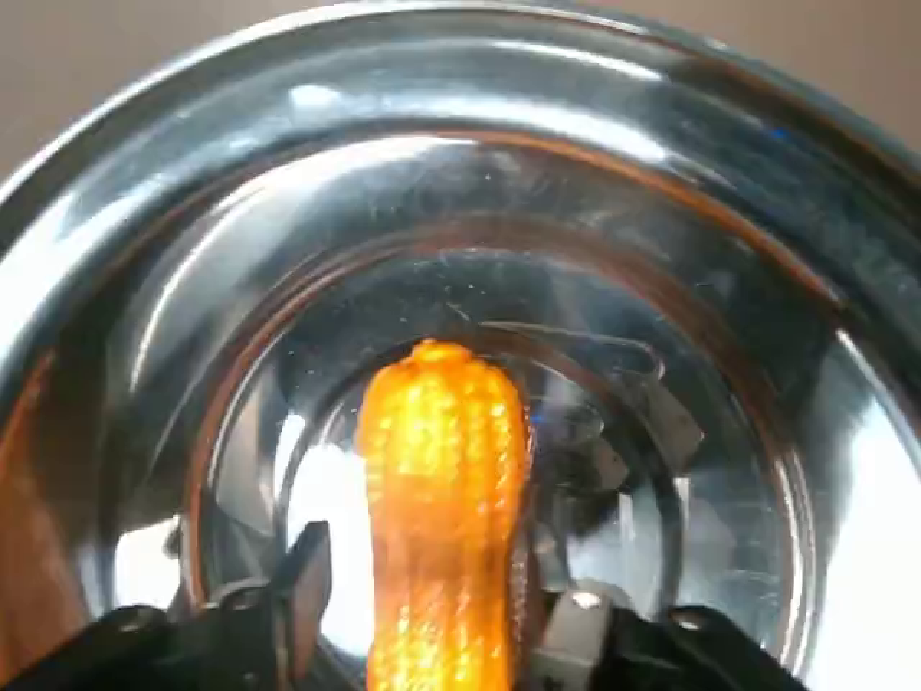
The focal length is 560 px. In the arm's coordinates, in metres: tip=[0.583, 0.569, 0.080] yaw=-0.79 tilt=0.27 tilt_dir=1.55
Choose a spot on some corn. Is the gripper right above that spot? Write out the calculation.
Corn: pixel (439, 491)
Spot straight below the gripper: (461, 512)
Offset right in the picture ≈ -0.007 m
Offset up in the picture ≈ 0.007 m
Picture right, in the arm's axes = (cos(yaw), sin(yaw)) = (cos(-0.79), sin(-0.79)) = (0.704, -0.710)
Picture up, in the arm's axes = (-sin(yaw), cos(yaw)) = (0.710, 0.704)
Move = offset right × picture right + offset up × picture up = -0.007 × (0.704, -0.710) + 0.007 × (0.710, 0.704) = (0.000, 0.010) m
Target = tip + move = (0.583, 0.569) + (0.000, 0.010) = (0.583, 0.579) m
Length of the move = √(0.000² + 0.010²) = 0.010 m
Lined up (within 0.02 m)? 0.010 < 0.02, so yes
